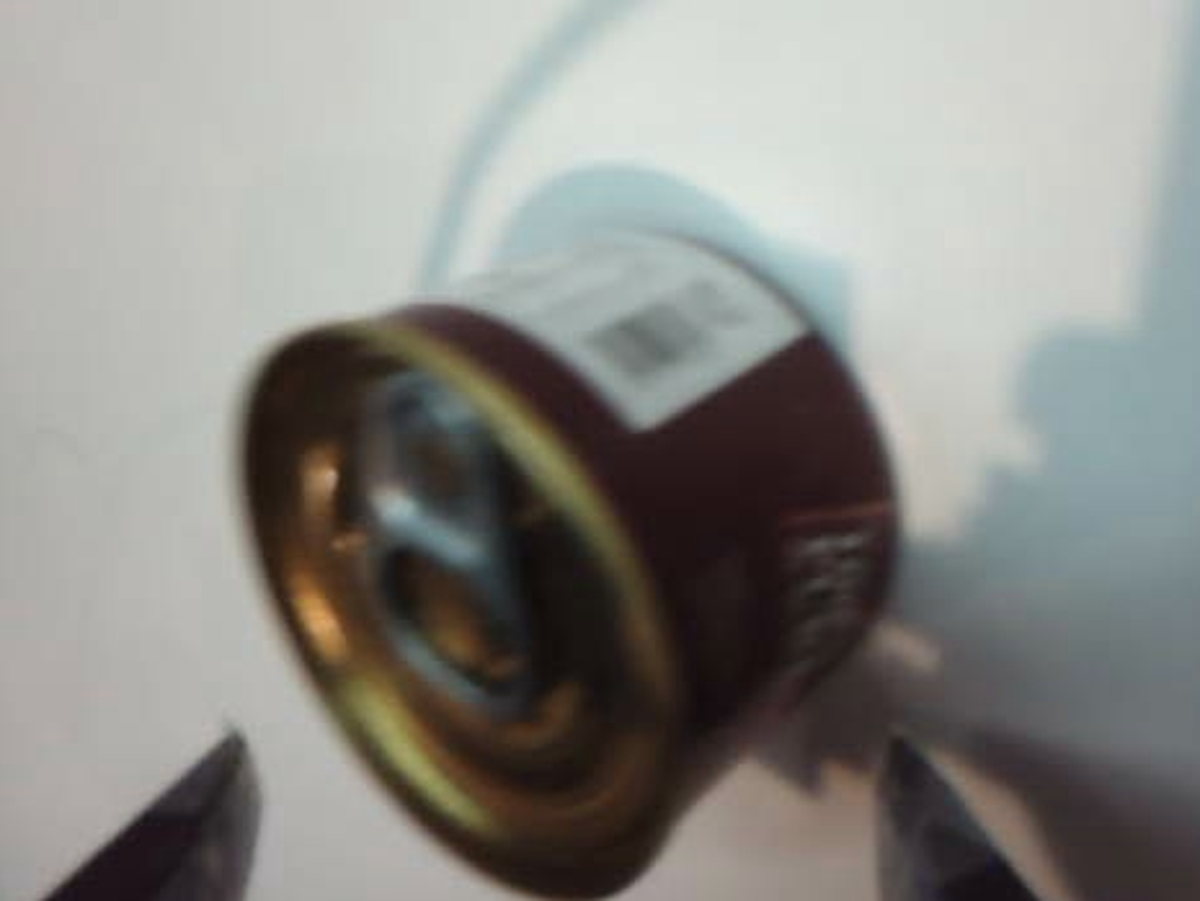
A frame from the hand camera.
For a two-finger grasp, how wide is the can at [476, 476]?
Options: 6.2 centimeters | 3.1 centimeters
6.2 centimeters
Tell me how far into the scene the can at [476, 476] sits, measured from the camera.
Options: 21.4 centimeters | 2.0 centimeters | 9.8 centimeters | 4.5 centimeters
9.8 centimeters
